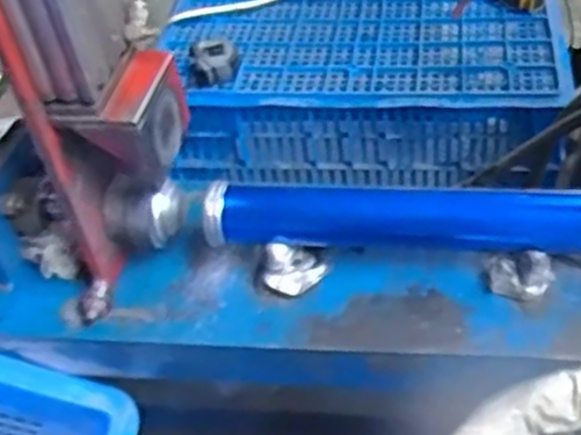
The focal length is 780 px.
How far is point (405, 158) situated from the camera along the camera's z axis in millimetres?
1137

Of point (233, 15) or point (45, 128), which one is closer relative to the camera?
point (45, 128)

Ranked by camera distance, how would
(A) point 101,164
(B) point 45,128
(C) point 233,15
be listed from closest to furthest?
(B) point 45,128 < (A) point 101,164 < (C) point 233,15

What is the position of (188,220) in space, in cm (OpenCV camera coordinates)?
(-9.3, 0.2, 75.3)

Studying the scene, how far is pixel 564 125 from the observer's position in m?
0.881

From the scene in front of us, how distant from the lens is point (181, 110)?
66.6cm

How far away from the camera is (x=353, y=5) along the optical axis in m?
1.245

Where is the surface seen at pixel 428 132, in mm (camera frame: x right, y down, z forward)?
(199, -122, 1100)

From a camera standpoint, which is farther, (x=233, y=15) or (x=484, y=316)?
(x=233, y=15)

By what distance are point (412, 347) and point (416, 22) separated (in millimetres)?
687

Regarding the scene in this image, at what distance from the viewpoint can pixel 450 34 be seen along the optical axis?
3.788ft

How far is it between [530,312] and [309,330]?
18.8cm

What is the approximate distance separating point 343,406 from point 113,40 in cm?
66.1

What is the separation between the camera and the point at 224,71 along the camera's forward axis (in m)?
1.129

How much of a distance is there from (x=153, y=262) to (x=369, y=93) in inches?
17.86

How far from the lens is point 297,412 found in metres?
1.084

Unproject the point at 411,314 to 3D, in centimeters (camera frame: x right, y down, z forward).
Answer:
(10.3, 8.2, 66.2)

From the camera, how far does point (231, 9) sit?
1274 millimetres

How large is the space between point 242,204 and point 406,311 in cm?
16.9

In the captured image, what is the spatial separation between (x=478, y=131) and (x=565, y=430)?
1.828ft

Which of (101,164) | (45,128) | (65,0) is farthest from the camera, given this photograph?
(101,164)

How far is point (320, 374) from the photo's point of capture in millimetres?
683
